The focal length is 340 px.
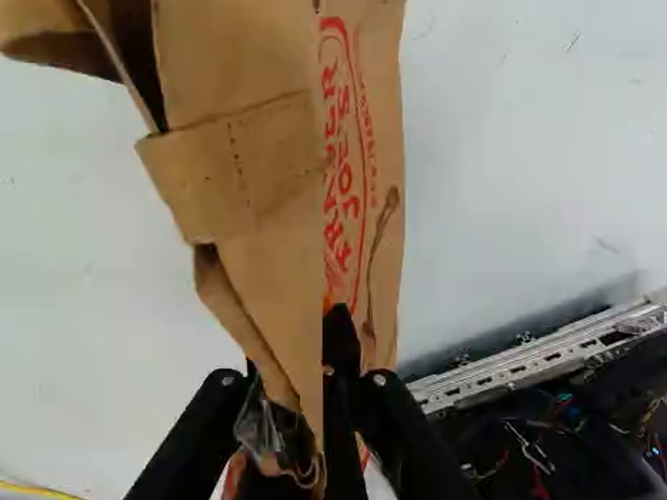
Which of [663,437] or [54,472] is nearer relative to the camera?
[663,437]

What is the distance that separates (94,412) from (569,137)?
0.866 m

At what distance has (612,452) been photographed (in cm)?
48.3

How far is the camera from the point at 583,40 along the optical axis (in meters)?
0.397

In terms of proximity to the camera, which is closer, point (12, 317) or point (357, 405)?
point (357, 405)

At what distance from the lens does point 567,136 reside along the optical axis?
1.476 ft

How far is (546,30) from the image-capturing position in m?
0.387

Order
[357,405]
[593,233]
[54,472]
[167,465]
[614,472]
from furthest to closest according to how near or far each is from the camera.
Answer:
[54,472] > [593,233] > [614,472] > [357,405] > [167,465]

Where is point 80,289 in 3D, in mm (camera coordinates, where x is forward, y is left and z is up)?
(475, 374, -58)

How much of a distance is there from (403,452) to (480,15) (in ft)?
1.416

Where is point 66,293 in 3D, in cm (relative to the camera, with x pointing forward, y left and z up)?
(47.5, 39.7, -6.5)

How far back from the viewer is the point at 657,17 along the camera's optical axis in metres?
0.393

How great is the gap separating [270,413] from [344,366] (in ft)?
0.132

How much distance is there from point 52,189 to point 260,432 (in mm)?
465

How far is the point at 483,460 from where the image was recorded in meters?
0.509

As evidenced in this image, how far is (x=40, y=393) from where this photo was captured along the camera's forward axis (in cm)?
56.4

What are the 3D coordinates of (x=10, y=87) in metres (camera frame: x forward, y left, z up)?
(0.343, 0.365, 0.184)

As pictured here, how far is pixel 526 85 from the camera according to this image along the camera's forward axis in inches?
16.27

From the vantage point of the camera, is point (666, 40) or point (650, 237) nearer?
point (666, 40)

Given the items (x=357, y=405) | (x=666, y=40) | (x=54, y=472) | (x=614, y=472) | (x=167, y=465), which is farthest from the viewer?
(x=54, y=472)

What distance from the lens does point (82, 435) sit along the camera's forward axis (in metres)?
0.624

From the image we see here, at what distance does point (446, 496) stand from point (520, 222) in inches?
18.93

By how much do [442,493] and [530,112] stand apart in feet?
1.503
